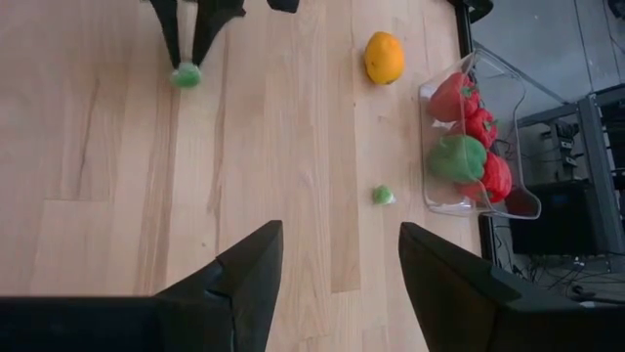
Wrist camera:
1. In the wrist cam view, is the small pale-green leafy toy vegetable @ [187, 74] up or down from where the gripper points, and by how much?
Up: 4.2 cm.
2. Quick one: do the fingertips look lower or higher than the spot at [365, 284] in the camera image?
Higher.
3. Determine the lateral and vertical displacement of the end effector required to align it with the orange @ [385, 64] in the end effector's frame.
Right: 8.8 cm and up: 5.0 cm.
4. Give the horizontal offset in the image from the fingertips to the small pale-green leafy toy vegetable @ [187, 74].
Left: 13.6 cm.
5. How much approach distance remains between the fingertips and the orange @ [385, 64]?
38.8 cm.
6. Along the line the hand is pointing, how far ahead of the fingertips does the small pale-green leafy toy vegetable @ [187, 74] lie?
22.7 cm.
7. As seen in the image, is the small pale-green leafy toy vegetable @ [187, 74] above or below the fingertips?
Above.
